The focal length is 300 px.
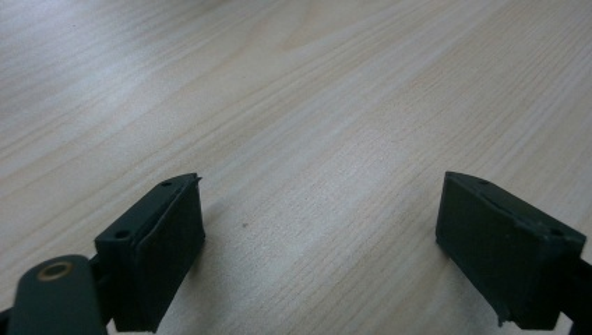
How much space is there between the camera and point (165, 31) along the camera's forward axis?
155 millimetres

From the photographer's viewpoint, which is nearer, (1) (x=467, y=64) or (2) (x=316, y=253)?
(2) (x=316, y=253)

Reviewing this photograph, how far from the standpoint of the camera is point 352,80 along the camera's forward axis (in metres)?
0.141

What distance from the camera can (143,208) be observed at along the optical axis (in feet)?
0.216

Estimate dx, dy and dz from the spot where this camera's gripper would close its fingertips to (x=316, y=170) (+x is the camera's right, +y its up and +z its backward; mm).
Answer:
(-2, 6, -4)

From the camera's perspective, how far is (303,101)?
134 millimetres

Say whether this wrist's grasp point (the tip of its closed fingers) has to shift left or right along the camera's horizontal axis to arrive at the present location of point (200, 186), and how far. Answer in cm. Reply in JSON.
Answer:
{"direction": "left", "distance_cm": 4.5}

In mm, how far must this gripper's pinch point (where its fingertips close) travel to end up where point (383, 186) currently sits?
23

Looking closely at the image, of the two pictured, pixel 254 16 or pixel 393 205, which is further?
pixel 254 16

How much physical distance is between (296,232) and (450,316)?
0.055 metres

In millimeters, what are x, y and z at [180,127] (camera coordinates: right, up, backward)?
(-48, 17, -126)

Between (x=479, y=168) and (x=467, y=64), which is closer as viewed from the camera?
(x=479, y=168)

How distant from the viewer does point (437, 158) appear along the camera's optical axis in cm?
12.1

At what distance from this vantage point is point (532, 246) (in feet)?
0.200

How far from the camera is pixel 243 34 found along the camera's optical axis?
0.155 m

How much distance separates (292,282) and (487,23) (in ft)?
0.553

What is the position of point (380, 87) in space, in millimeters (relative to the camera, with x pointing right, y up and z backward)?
(39, 37, -139)

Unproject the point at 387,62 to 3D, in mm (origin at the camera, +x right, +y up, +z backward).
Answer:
(44, 51, -147)

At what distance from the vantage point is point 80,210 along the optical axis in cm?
10.8

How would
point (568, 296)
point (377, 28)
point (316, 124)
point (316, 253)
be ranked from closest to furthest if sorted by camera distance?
point (568, 296)
point (316, 253)
point (316, 124)
point (377, 28)

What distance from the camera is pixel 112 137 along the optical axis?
0.123m

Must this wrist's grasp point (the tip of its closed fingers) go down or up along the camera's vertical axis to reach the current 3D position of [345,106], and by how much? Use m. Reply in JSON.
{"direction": "up", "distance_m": 0.034}

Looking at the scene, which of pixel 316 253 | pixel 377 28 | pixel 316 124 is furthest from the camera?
pixel 377 28

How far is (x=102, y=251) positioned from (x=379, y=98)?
11.8cm

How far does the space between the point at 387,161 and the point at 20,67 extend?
17.2 cm

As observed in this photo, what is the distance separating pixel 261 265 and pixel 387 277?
0.041m

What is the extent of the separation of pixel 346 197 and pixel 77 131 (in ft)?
0.370
